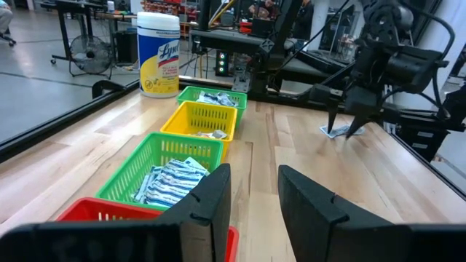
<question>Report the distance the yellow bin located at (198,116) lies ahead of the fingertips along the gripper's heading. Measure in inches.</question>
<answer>15.7 inches</answer>
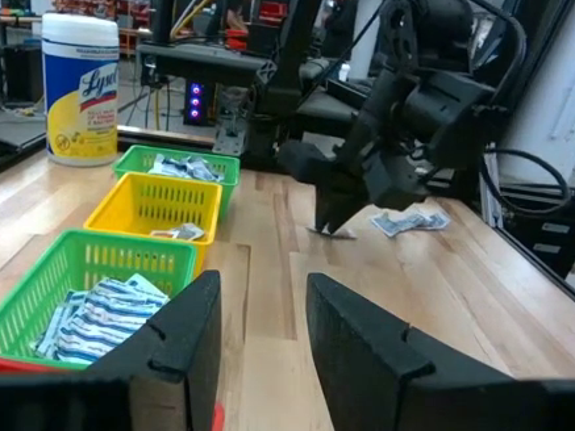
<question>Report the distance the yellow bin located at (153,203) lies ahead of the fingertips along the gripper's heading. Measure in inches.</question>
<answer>15.6 inches</answer>
